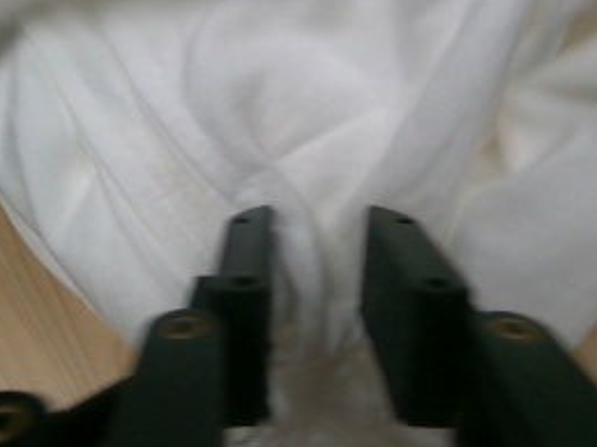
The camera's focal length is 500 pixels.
Determine whether the surface at column 312, row 236 is positioned farther from the camera than the surface at column 586, row 61. Return a boolean.
=> false
Quick check: how far is the surface at column 312, row 236 from the surface at column 28, row 10? Use cm. Just the number.
=> 12.9
Camera distance of the surface at column 379, row 120? Use cm. Just the number.
=> 12.9
